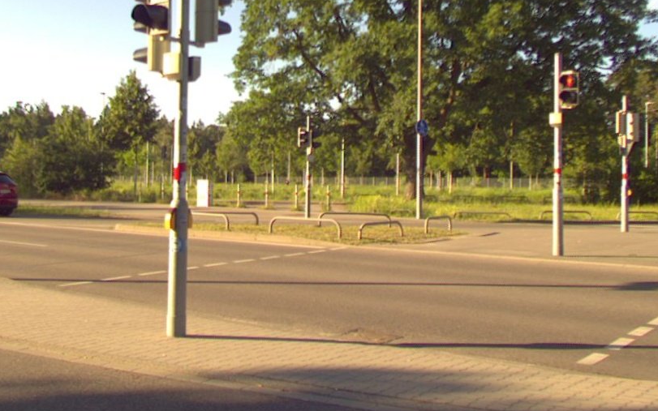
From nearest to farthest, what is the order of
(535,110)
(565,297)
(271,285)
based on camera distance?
1. (565,297)
2. (271,285)
3. (535,110)

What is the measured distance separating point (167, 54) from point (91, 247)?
9606 millimetres

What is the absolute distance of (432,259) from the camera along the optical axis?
556 inches

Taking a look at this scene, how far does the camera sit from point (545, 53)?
40095 millimetres

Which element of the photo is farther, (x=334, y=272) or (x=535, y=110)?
(x=535, y=110)

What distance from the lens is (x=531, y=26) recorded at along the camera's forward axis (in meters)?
36.4

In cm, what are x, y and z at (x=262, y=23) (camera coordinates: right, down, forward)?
(-331, -880, 3985)

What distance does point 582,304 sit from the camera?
9226 mm

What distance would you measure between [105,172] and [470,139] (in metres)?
19.1

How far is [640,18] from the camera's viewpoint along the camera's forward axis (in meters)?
36.2

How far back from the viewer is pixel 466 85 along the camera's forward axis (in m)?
36.6

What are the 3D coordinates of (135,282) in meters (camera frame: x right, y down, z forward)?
(-2.57, 1.00, 10.56)

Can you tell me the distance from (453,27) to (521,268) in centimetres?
2428

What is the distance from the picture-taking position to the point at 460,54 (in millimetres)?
37335

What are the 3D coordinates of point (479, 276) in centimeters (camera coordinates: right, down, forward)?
(204, 95, 1168)

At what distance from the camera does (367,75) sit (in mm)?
38982

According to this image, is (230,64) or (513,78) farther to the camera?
(230,64)

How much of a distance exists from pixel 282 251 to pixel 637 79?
28164 millimetres

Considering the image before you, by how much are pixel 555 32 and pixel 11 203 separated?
2434 centimetres

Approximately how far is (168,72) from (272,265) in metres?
6.11

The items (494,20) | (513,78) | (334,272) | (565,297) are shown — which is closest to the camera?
(565,297)

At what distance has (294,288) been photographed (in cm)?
1024

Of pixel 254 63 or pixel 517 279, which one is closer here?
pixel 517 279
